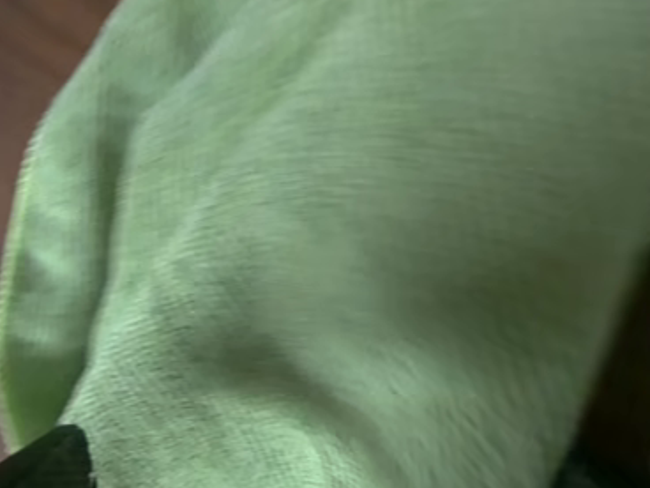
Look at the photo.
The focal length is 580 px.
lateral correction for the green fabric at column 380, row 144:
right
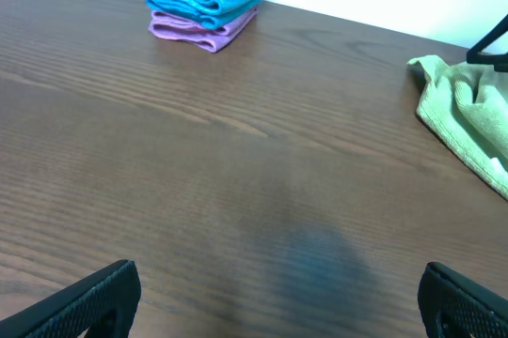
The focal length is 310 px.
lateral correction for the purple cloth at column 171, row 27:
left
